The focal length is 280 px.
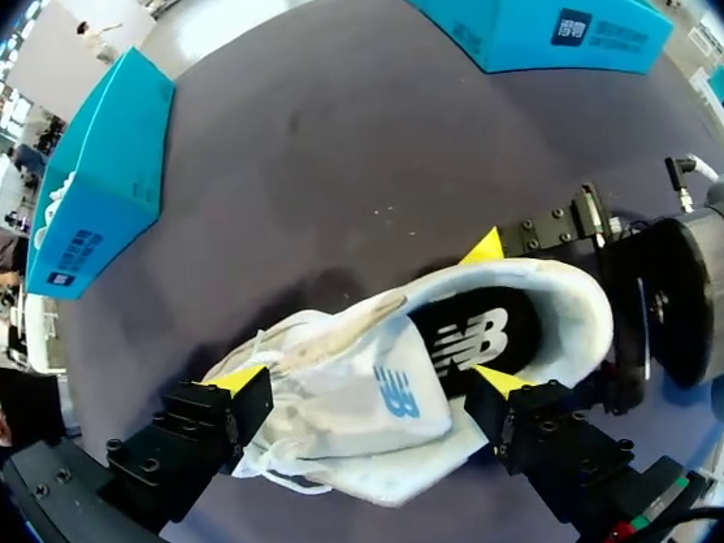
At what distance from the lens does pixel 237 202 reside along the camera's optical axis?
247 mm

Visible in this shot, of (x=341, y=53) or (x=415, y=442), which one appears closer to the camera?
(x=415, y=442)

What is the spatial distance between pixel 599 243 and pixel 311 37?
1.333ft

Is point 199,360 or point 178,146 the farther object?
point 178,146

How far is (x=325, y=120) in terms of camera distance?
24.0cm

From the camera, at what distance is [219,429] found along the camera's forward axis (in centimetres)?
6.3

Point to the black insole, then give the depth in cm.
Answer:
(477, 335), 15.2 cm

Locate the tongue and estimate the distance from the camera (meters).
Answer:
(367, 396), 0.109 meters

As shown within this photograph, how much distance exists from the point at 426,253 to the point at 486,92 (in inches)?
7.14

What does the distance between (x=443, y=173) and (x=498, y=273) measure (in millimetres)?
125

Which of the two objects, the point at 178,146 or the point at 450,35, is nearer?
the point at 450,35

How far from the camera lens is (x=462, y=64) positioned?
0.727ft

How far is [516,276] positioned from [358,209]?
0.142m

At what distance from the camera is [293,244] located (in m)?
0.226

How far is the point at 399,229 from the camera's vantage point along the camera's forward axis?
21.0 cm

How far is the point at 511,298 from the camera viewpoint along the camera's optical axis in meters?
0.150

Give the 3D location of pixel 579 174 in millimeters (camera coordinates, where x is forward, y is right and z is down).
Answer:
(182, 198, -88)

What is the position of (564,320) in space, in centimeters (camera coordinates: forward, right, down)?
(9.8, 9.1, 2.3)

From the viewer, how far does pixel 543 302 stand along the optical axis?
11.5cm
